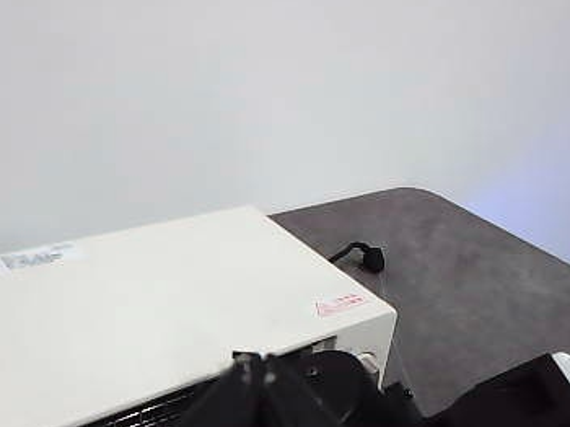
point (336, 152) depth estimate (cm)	117.9
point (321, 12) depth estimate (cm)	103.8
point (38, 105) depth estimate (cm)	85.3
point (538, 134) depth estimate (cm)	149.5
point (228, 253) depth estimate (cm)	61.0
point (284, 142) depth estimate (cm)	110.6
